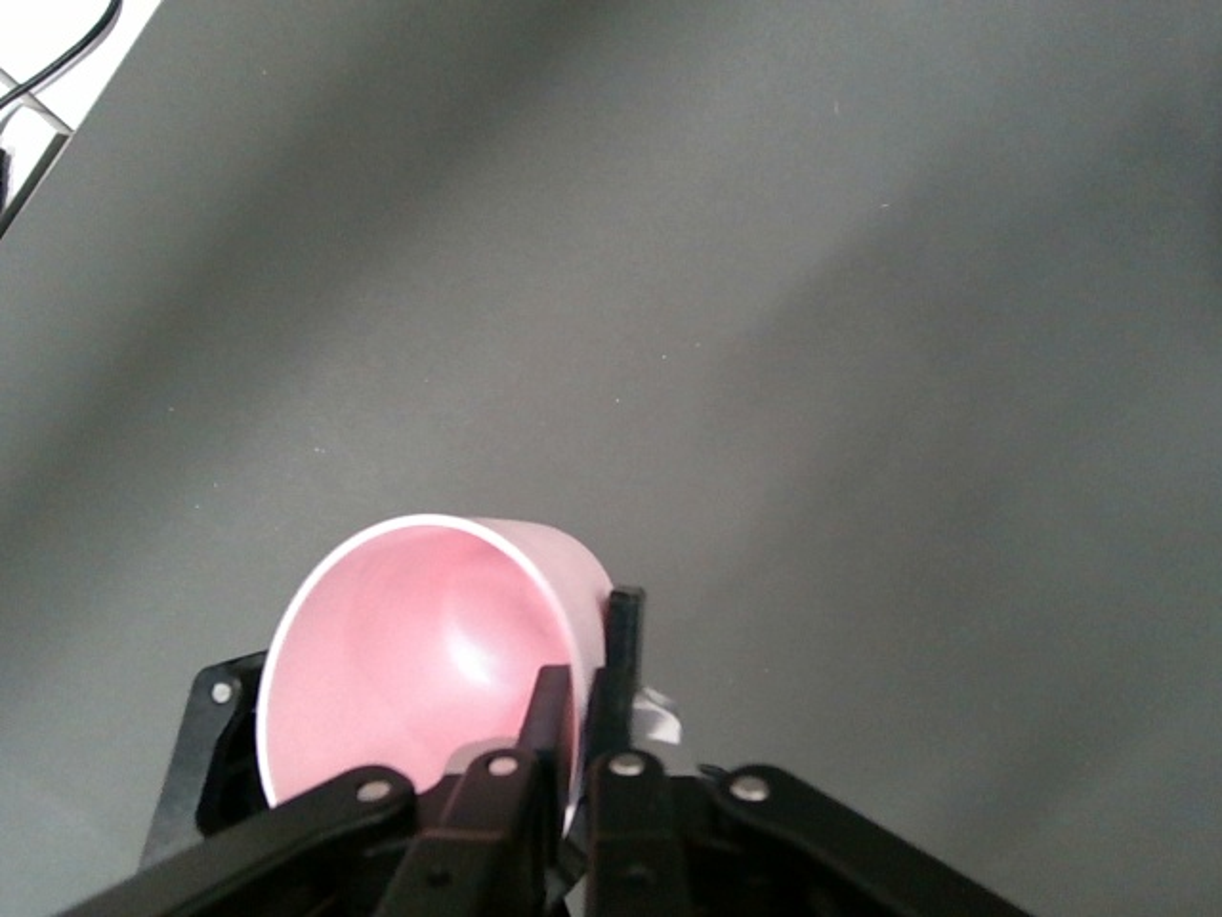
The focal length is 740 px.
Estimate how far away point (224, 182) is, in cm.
46.8
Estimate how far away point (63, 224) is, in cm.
47.9
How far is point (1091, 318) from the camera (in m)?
0.465
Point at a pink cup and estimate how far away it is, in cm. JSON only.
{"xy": [413, 640], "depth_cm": 20.9}
